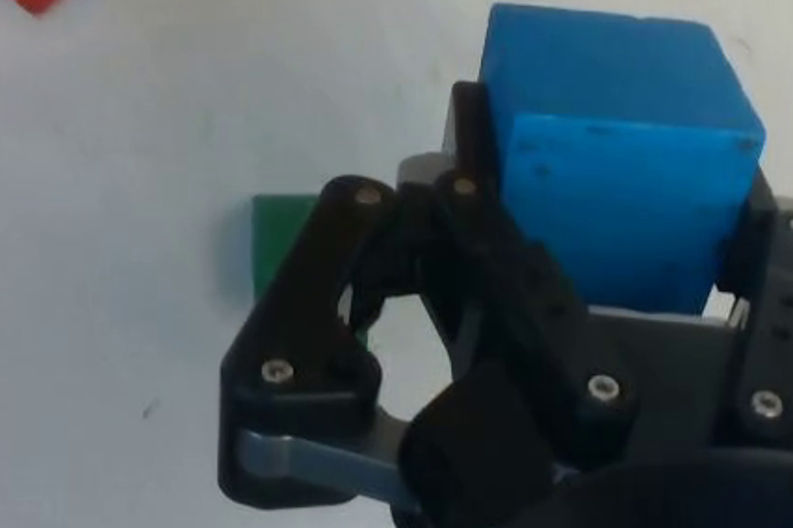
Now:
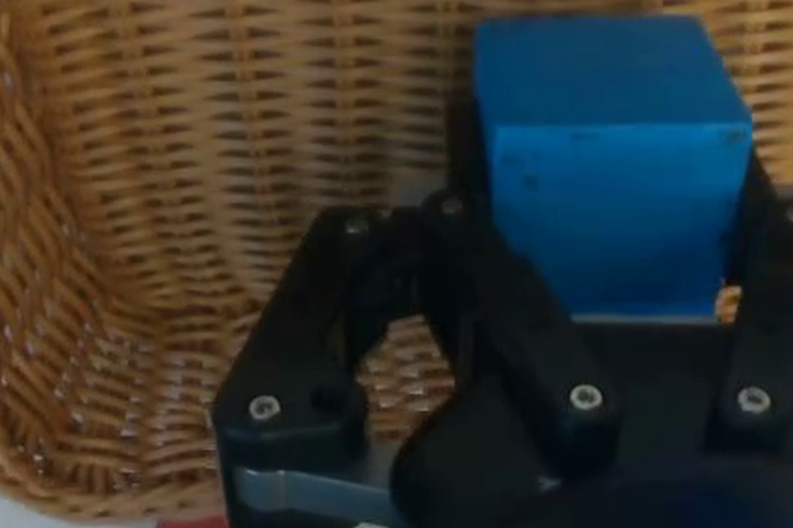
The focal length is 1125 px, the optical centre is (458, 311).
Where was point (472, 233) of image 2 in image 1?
moved
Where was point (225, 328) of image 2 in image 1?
out of view
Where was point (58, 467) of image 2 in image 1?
out of view
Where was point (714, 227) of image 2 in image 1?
moved
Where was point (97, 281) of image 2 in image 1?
out of view
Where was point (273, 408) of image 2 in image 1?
moved
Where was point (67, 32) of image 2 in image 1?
out of view
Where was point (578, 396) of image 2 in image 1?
moved
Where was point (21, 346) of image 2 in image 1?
out of view
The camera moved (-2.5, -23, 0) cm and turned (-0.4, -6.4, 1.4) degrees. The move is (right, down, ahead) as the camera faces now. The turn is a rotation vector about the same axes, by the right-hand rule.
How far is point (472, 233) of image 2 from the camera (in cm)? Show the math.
In image 1: it moved, so can't triangulate
Depth by eye ≈ 17.4 cm
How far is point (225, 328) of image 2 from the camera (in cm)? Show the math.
In image 1: out of view, so can't triangulate
Depth by eye ≈ 32.6 cm
